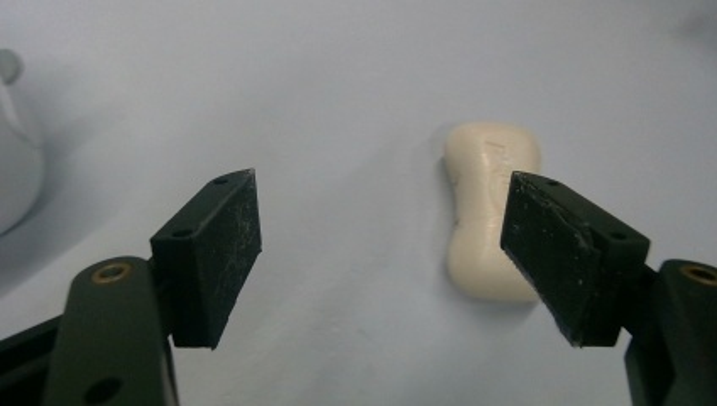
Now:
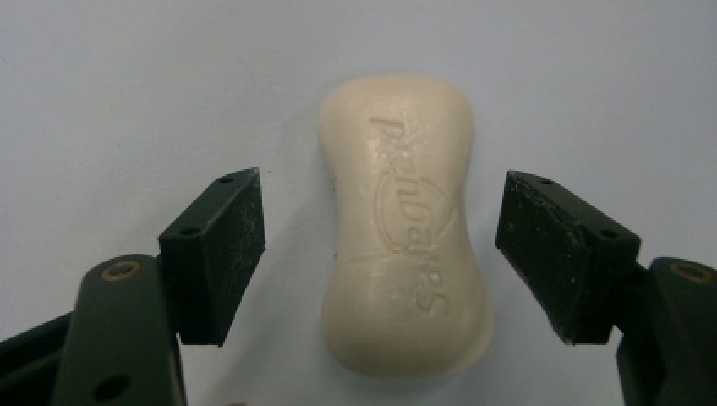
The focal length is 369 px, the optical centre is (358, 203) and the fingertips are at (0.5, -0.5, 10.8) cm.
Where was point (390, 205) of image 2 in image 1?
[498, 189]
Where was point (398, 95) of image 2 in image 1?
[500, 130]
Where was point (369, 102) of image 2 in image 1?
[483, 132]
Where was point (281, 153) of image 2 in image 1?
[412, 165]
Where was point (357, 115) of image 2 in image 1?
[476, 139]
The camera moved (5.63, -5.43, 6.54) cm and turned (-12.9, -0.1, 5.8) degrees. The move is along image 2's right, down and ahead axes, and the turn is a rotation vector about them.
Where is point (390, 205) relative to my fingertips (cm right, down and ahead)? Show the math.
Match in image 1: (498, 189)
Lens distortion: small
With the camera's turn undone = (498, 189) rotated by (12.9, 0.1, -5.8) degrees = (498, 89)
Parallax in y = 89 − 205 = -116 px
Pixels from centre = 89 − 203 = -114 px
Depth = (focal length × move down − pixels from centre × move ahead) / parallax = (369 × (-5.43) − (-114) × 6.54) / (-116) = (-2003.67 − (-745.56)) / (-116) = -1258.11 / (-116) = 10.8 cm
Right of the camera = (x − centre x) × depth / focal length = (390 − 358) × 10.8 / 369 = 0.9 cm
Down from the camera = (y − centre y) × depth / focal length = (205 − 203) × 10.8 / 369 = 0.1 cm
From the fingertips = (right, down, depth) − fingertips = (0.9, 0.1, 10.8) − (0.5, -0.5, 10.8) = (0.4, 0.6, 0.0) cm
Between the fingers? yes
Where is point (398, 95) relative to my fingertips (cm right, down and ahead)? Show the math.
Match in image 1: (500, 130)
Lens distortion: small
With the camera's turn undone = (500, 130) rotated by (12.9, 0.1, -5.8) degrees = (499, 22)
Parallax in x = 499 − 398 = 101 px
Pixels from centre = 499 − 358 = 141 px
Depth = (focal length × move right − pixels from centre × move ahead) / parallax = (369 × 5.63 − 141 × 6.54) / 101 = (2077.47 − 922.14) / 101 = 1155.33 / 101 = 11.4 cm
Right of the camera = (x − centre x) × depth / focal length = (398 − 358) × 11.4 / 369 = 1.2 cm
Down from the camera = (y − centre y) × depth / focal length = (95 − 203) × 11.4 / 369 = -3.3 cm
From the fingertips = (right, down, depth) − fingertips = (1.2, -3.3, 11.4) − (0.5, -0.5, 10.8) = (0.7, -2.8, 0.6) cm
Between the fingers? no
